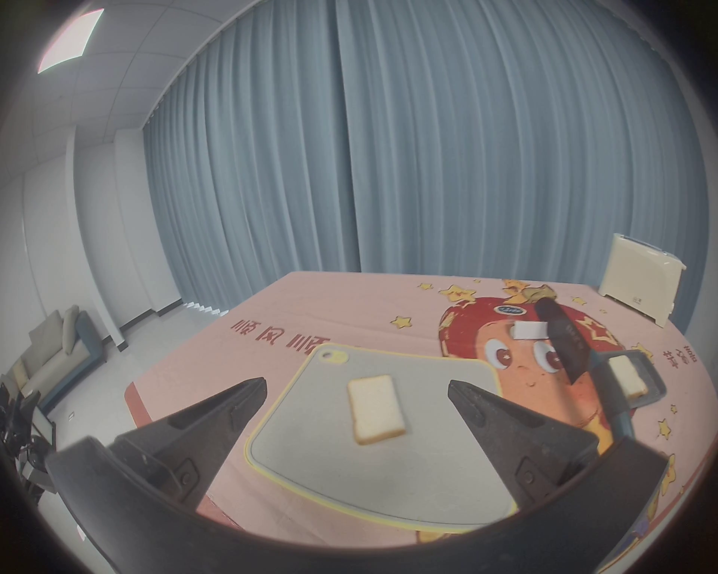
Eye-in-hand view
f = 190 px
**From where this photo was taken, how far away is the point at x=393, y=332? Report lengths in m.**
It's 0.314 m away.

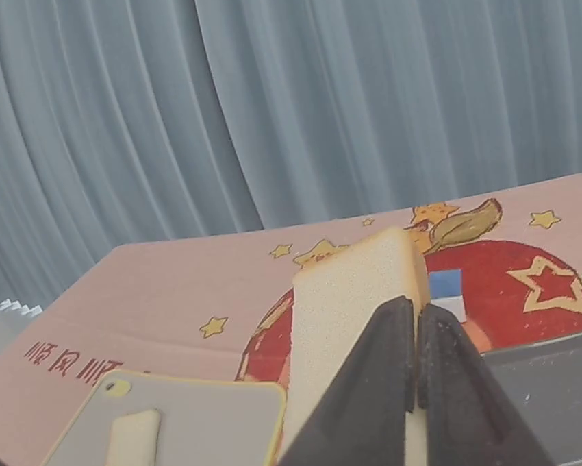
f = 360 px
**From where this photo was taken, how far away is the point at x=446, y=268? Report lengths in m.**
It's 0.394 m away.

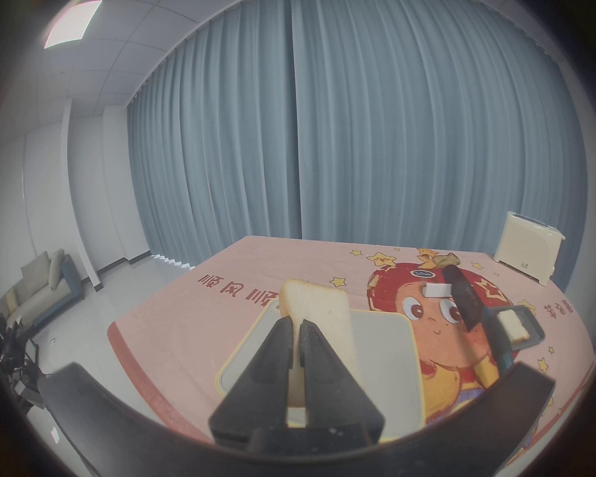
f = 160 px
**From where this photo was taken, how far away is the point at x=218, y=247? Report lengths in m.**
It's 1.551 m away.

